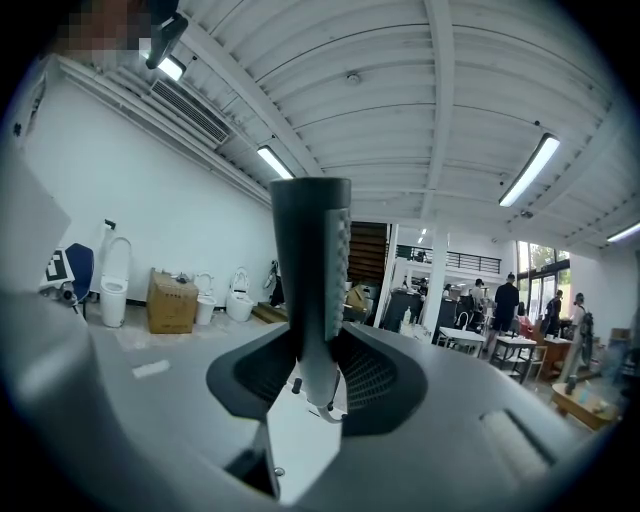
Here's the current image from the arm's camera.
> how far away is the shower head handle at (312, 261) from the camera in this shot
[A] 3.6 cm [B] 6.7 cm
[B]
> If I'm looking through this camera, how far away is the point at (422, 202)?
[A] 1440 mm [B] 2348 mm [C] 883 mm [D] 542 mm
[B]
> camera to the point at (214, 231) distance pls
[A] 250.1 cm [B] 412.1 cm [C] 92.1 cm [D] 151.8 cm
[A]
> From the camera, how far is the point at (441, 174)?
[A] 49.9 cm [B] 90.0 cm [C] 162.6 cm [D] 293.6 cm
[C]
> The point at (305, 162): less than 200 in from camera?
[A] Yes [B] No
[A]
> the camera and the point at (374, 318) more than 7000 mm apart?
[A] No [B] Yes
[A]
